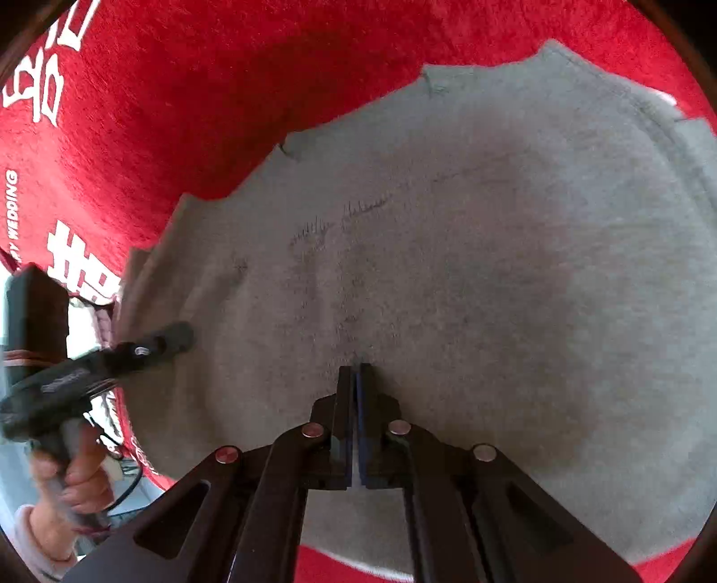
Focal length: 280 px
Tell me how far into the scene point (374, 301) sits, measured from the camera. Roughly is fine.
The depth is 13 cm.
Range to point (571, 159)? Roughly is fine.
Looks like 9 cm.
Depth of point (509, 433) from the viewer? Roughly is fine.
Point (509, 433) sits about 9 cm away.
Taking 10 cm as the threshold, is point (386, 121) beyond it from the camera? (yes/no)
yes
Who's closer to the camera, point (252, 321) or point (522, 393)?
Point (522, 393) sits closer.
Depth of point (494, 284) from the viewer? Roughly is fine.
Somewhere near 11 cm.
